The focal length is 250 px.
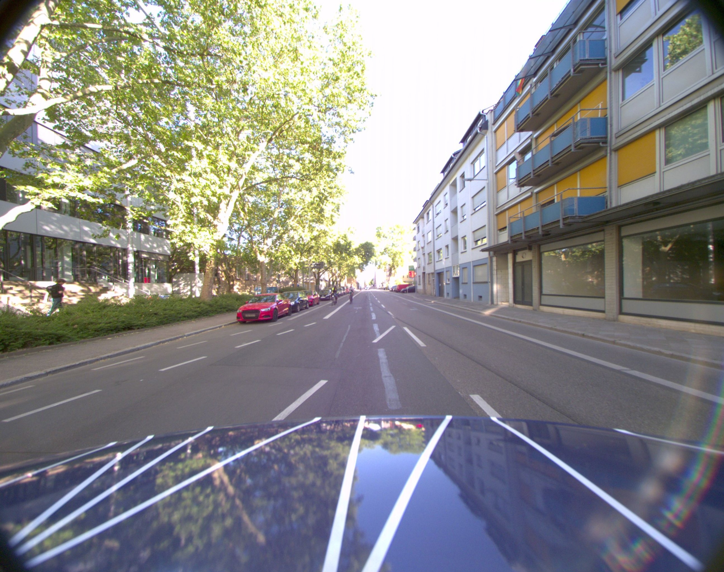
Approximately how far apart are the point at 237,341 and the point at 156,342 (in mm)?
2724

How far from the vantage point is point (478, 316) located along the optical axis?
13631 mm

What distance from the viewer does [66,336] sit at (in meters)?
7.71

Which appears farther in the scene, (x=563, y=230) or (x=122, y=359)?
(x=563, y=230)

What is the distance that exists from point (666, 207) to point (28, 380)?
15.7m

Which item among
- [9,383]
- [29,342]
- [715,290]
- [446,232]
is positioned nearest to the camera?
[9,383]

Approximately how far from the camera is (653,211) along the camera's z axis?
6.92 metres

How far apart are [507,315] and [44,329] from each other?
56.2ft

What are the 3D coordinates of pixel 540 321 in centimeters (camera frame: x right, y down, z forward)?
(727, 135, 1042)

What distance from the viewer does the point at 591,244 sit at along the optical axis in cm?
994

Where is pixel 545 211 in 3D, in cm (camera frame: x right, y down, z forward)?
(735, -313, 1024)

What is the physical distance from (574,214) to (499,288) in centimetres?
842

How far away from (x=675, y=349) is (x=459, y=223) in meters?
19.0

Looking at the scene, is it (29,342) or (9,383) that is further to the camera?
(29,342)

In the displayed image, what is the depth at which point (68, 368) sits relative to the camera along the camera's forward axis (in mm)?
5904

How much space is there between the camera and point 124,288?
73.7 feet

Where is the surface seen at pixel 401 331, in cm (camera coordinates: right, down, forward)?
(141, 158, 935)

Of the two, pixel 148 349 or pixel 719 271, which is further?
pixel 719 271

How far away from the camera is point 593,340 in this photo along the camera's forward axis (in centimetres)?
733

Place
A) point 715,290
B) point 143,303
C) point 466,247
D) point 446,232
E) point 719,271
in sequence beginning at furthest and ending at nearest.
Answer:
point 446,232
point 466,247
point 719,271
point 715,290
point 143,303

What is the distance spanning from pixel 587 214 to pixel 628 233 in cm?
130

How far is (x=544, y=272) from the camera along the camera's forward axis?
12786 mm

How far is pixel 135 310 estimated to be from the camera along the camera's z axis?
10.8m
